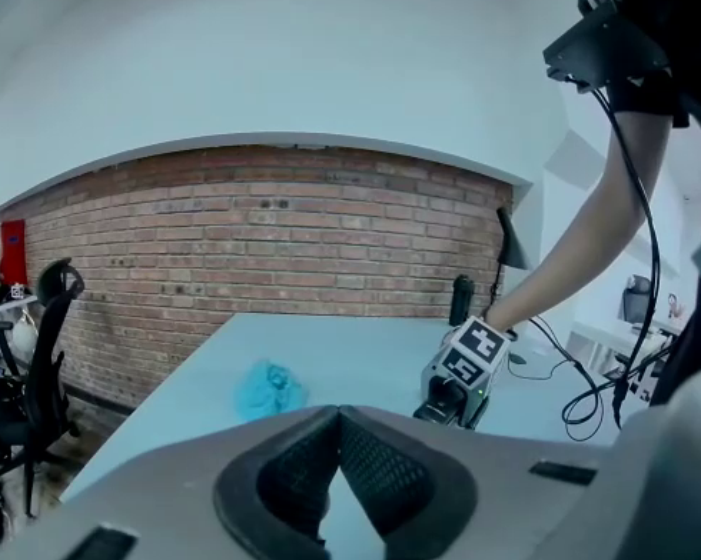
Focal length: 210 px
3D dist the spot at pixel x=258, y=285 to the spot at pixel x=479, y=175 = 1076 millimetres.
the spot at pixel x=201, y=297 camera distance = 775 millimetres.
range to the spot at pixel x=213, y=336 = 563 millimetres.
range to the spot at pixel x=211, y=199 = 728 millimetres.
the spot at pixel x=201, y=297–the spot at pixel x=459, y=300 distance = 1052 millimetres.
